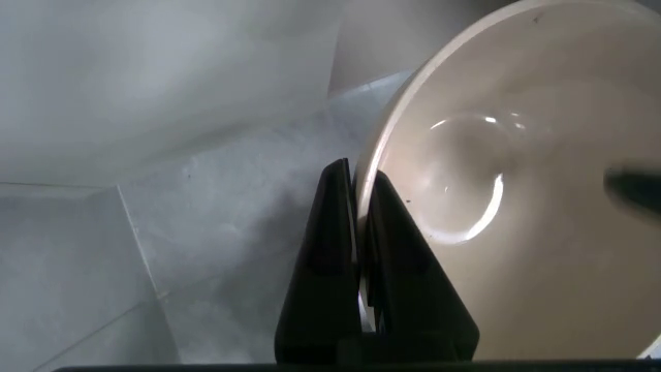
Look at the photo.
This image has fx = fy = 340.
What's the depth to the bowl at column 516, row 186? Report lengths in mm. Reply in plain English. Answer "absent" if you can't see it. The range from the camera to the bowl at column 516, row 186 is 181 millimetres.
